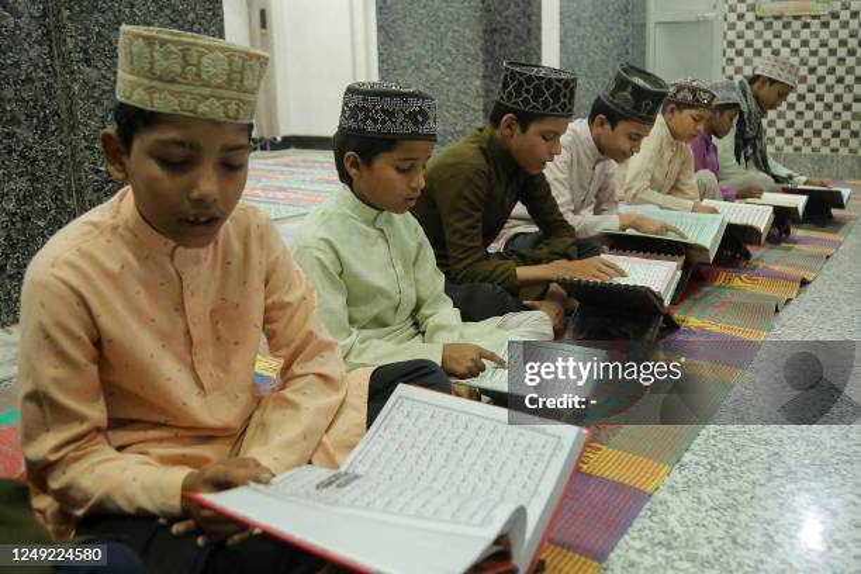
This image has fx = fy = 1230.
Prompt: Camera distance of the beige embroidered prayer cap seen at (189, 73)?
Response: 159.9 cm

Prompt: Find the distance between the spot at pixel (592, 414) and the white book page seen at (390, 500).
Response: 87.1 cm

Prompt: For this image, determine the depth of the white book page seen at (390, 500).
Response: 152.1 cm

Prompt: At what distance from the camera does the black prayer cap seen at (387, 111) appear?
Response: 219.1 cm

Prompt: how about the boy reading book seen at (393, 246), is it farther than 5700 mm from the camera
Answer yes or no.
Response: no

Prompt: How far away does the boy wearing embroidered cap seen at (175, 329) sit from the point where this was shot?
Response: 169.2 cm

